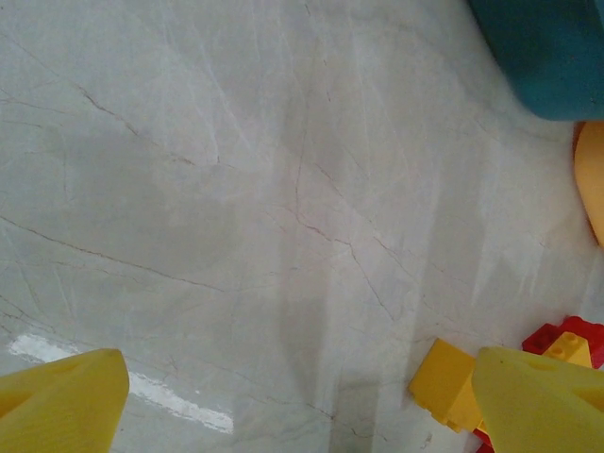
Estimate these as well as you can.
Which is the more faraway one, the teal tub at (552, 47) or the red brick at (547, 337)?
The red brick
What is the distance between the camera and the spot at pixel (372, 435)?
~9.1 inches
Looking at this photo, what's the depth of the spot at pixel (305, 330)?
~7.7 inches
